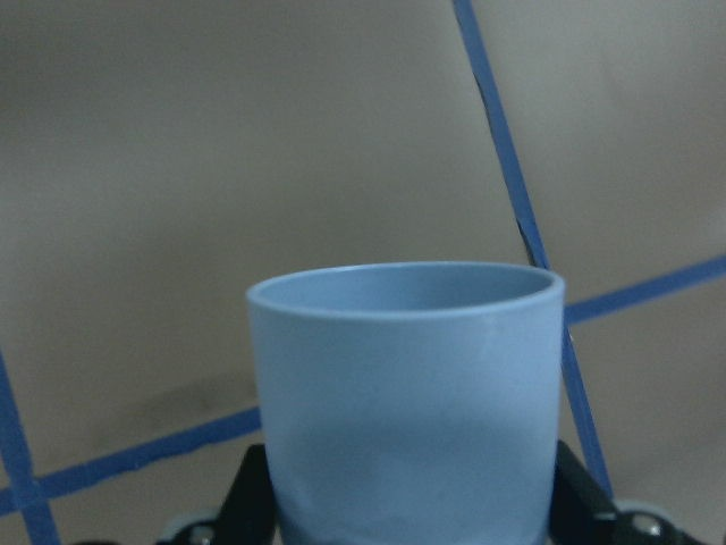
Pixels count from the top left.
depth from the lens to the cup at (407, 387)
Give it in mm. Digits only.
112
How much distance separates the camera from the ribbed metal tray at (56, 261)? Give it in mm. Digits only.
not in frame
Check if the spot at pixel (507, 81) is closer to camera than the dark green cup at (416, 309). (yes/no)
not found
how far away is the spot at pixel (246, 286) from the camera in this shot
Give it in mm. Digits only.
232
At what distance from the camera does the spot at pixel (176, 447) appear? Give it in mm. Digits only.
221
